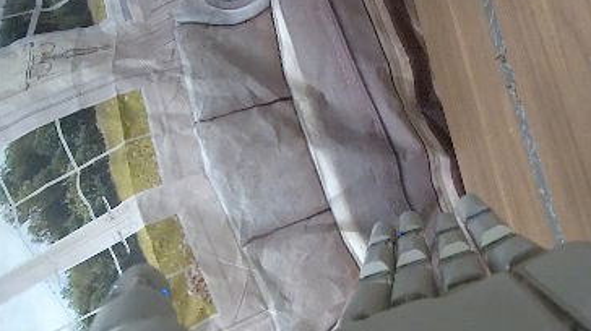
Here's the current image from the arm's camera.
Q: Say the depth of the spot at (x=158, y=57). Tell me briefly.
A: The spot at (x=158, y=57) lies at roughly 66.3 centimetres from the camera.
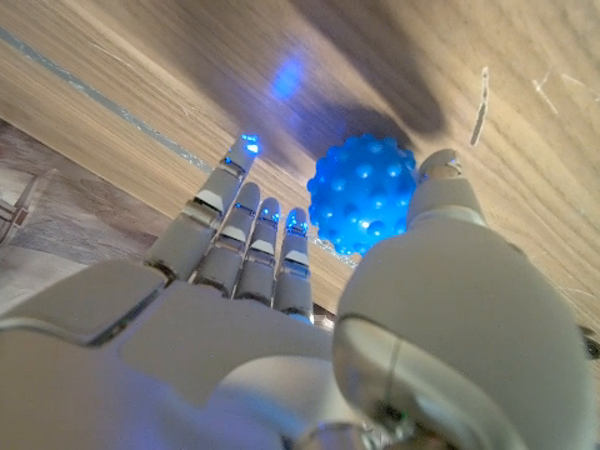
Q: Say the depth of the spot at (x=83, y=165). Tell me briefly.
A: The spot at (x=83, y=165) lies at roughly 42.7 centimetres from the camera.
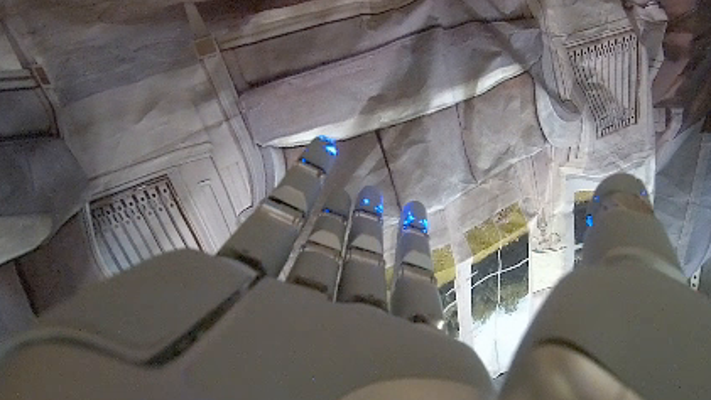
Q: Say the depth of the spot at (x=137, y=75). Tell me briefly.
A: The spot at (x=137, y=75) lies at roughly 51.3 centimetres from the camera.
